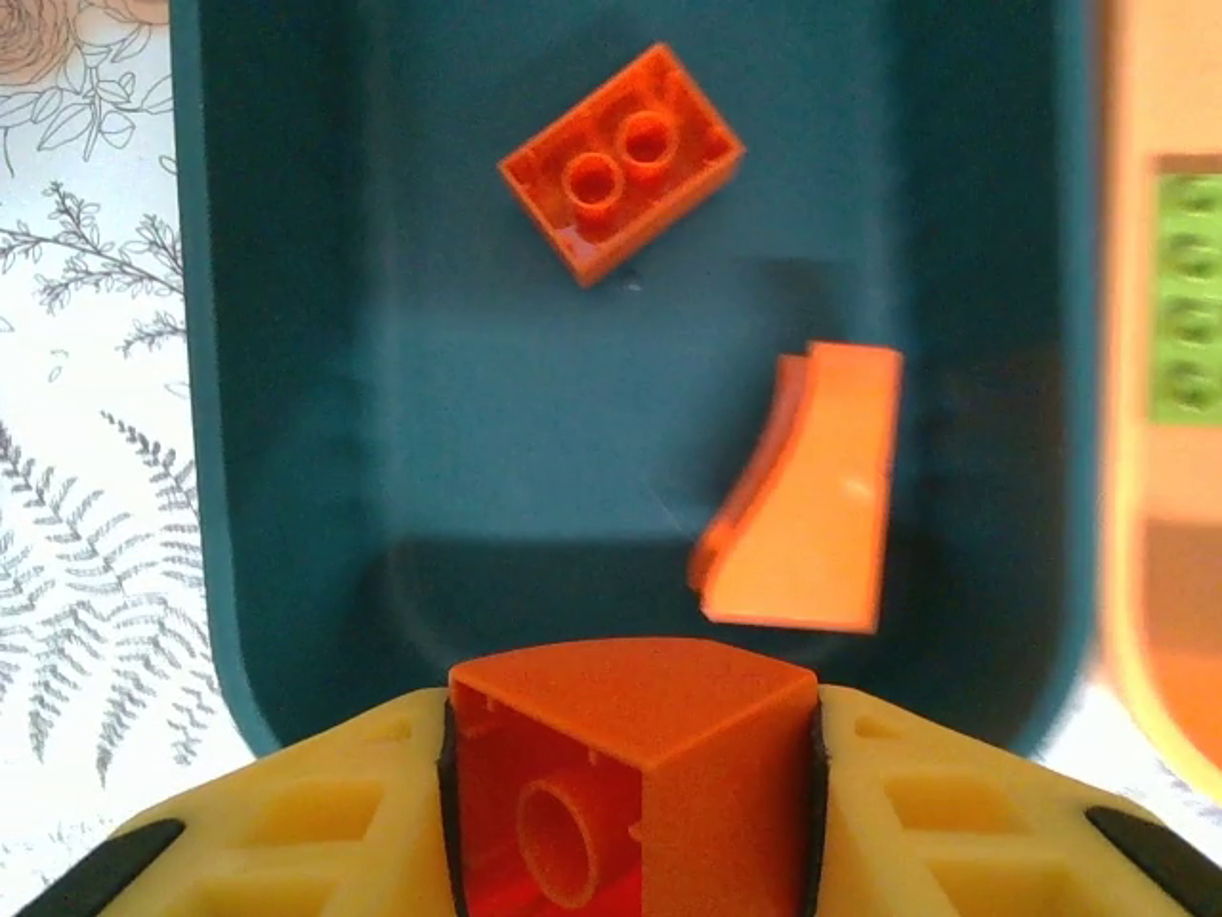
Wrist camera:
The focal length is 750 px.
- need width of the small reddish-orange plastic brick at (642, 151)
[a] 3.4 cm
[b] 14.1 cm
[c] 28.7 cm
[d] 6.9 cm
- a
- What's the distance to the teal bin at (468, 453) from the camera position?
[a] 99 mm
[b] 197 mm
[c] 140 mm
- b
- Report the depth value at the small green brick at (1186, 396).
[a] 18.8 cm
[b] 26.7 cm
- a
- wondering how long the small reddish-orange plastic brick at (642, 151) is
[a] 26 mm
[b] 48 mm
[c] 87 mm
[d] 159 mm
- b
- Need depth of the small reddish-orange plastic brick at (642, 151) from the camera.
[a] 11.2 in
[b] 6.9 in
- b
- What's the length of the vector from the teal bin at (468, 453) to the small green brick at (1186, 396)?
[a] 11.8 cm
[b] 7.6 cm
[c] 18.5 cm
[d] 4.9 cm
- c
